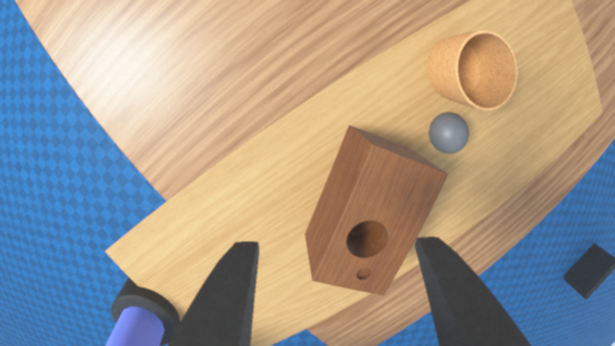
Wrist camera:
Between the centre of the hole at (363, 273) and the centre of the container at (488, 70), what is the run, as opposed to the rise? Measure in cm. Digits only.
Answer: 19.8
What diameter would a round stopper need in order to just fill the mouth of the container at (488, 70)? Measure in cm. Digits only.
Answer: 6.4
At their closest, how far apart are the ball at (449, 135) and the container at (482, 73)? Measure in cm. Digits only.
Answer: 1.0
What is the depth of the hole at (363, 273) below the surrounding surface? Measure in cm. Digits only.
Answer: 0.5
